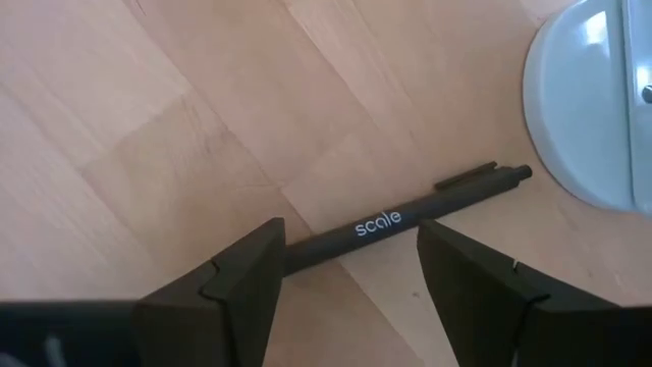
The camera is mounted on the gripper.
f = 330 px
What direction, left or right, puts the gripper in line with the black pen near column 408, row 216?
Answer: right
